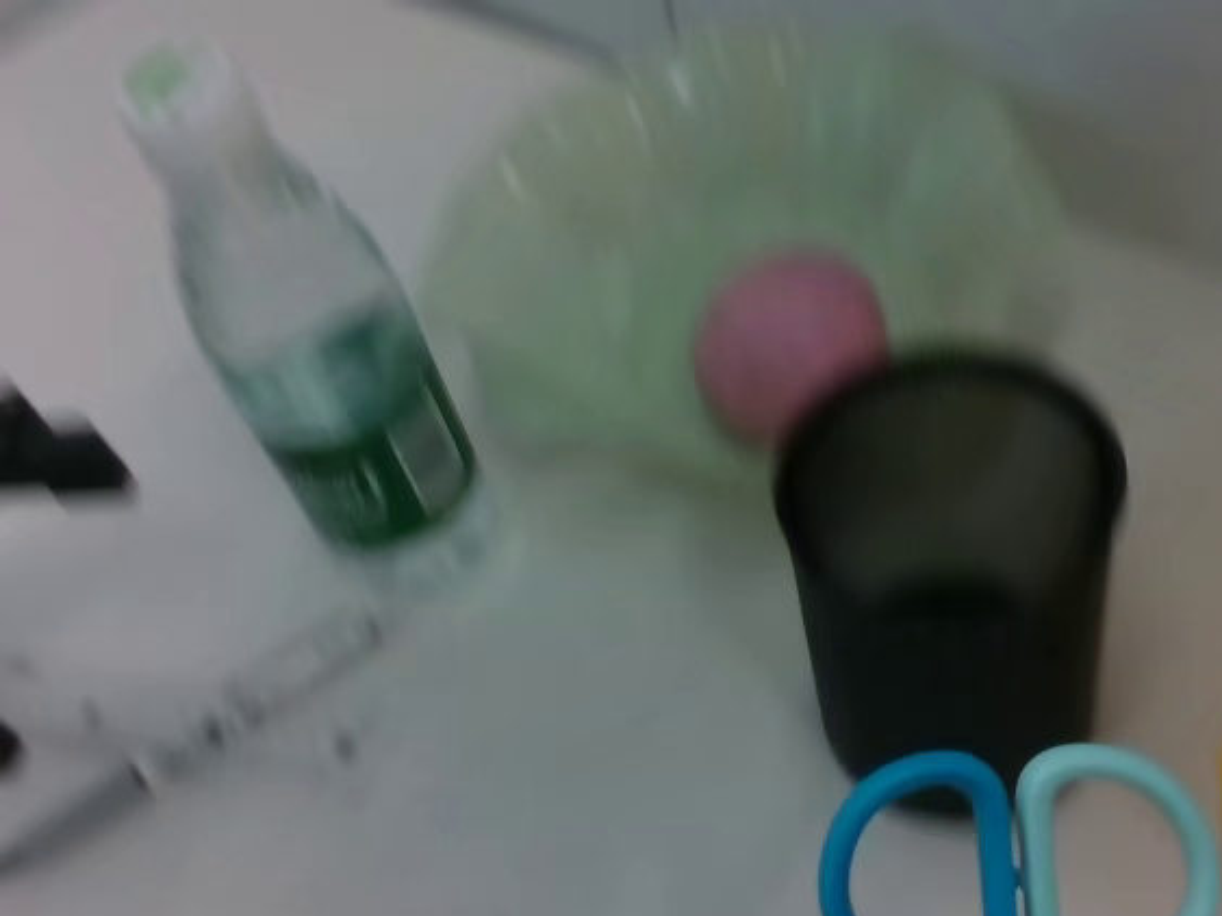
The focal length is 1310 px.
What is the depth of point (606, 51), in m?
0.625
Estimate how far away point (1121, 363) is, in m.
0.464
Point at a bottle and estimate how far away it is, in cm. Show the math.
Location: (328, 326)
Opposite edges: (145, 57), (427, 526)
Span in pixels = √((427 - 145)² + (526 - 57)²) = 547 px
Physical span ≈ 15.5 cm
Depth = focal length · physical span / span in pixels = 1310 · 15.5 / 547 = 37.1 cm
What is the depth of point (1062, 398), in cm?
32.0
